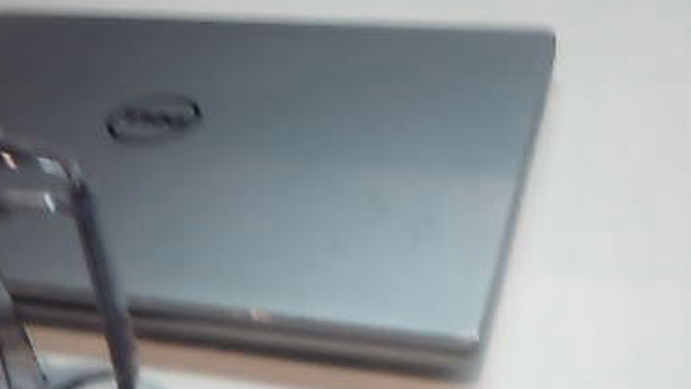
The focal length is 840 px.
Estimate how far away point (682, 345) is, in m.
0.261
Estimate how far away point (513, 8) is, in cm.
48.7
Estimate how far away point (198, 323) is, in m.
0.266
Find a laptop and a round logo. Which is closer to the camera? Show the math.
Laptop: at (306, 185), depth: about 31.3 cm
Round logo: at (163, 118), depth: about 36.3 cm
Comparison: 31.3 < 36.3
Closer to the camera: laptop
